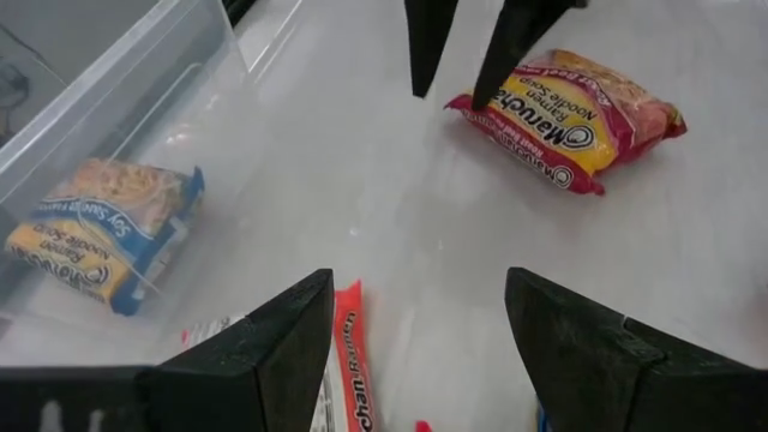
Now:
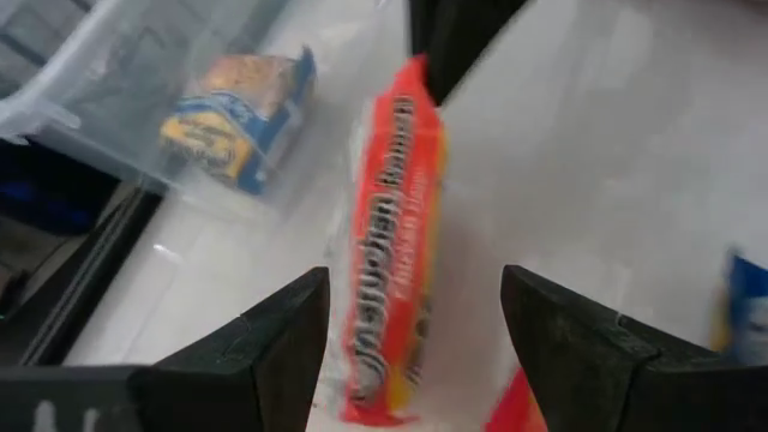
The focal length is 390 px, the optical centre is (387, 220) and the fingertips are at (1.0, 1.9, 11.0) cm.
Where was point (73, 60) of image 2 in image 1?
out of view
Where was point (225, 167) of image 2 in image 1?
[95, 286]
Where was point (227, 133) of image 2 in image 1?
[99, 248]
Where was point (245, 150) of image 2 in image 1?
[122, 269]
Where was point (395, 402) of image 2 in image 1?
out of view
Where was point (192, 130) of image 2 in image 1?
[54, 240]
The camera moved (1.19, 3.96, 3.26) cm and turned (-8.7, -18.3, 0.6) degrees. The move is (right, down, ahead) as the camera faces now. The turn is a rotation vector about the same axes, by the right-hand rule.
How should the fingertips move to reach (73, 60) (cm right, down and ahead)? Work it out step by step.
Same point in image 1: out of view, so can't triangulate
Estimated depth ≈ 14.2 cm
Right of the camera ≈ -11.6 cm
Down from the camera ≈ -5.9 cm
Offset = (right, down, depth) − fingertips = (-11.6, -5.9, 14.2) − (1.0, 1.9, 11.0) = (-12.6, -7.8, 3.2) cm
If I closed now, would that point be between the fingertips? no
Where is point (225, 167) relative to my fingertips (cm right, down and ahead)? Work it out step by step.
Same point in image 1: (95, 286)
Lens distortion: small
Without the rotation = (95, 286) rotated by (8.7, 18.3, -0.6) degrees = (259, 222)
Disparity in y = 222 − 167 = 55 px
Pixels from centre = 222 − 220 = 2 px
Depth = (focal length × move down − pixels from centre × move ahead) / disparity = (390 × 3.96 − 2 × 3.26) / 55 = (1544.4 − 6.52) / 55 = 1537.88 / 55 = 28.0 cm
Right of the camera = (x − centre x) × depth / focal length = (225 − 387) × 28.0 / 390 = -11.6 cm
Down from the camera = (y − centre y) × depth / focal length = (167 − 220) × 28.0 / 390 = -3.8 cm
Offset = (right, down, depth) − fingertips = (-11.6, -3.8, 28.0) − (1.0, 1.9, 11.0) = (-12.6, -5.7, 17.0) cm
If I closed now, would that point be between the fingertips? no
